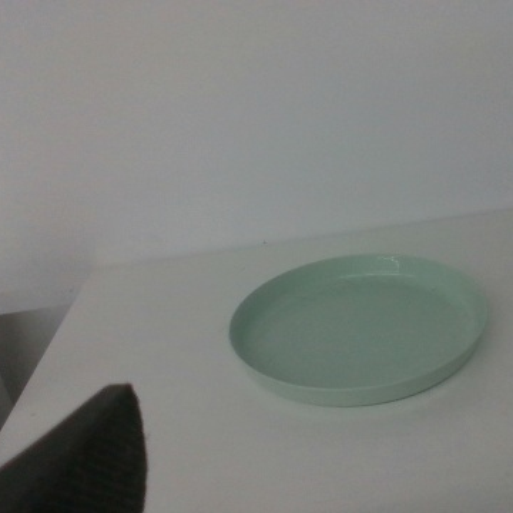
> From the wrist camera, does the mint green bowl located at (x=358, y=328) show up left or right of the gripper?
Right.
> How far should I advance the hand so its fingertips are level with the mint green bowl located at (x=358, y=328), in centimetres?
31.5cm.
